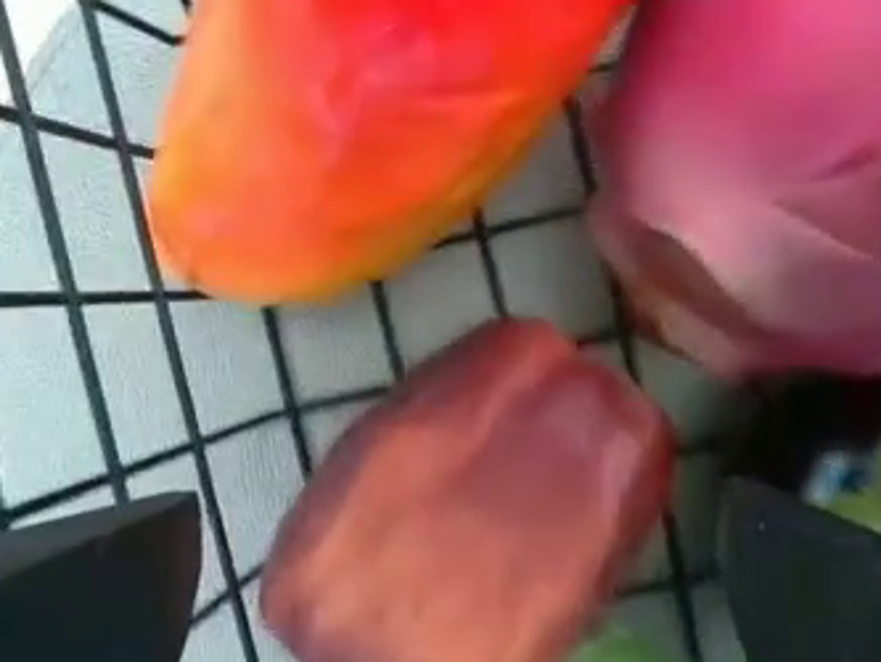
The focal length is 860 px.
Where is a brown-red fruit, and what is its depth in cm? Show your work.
Position in the image: (472, 557)
Edges: (342, 434), (586, 629)
Span in the image = √((586 − 342)² + (629 − 434)²) = 312 px
Real span ≈ 4.4 cm
Depth = focal length × real span / span in the image = 860 × 4.4 / 312 = 12.1 cm
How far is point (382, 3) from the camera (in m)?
0.100
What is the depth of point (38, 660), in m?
0.069
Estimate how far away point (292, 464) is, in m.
0.194
